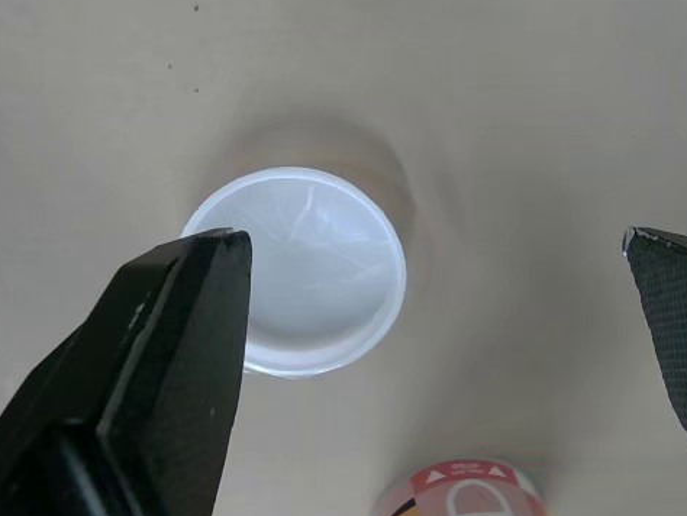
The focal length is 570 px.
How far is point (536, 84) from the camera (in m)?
0.14
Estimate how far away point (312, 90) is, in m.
0.14
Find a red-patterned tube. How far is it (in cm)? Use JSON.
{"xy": [464, 499], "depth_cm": 16.4}
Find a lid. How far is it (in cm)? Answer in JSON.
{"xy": [303, 271], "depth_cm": 14.3}
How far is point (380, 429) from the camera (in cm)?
15.8
